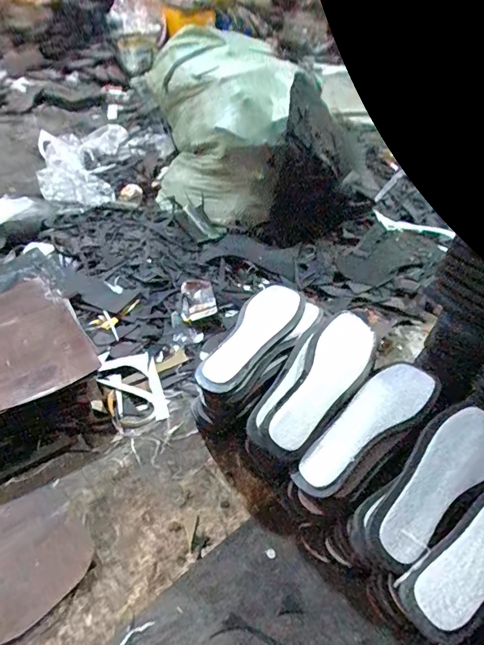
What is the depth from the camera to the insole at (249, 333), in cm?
61.0
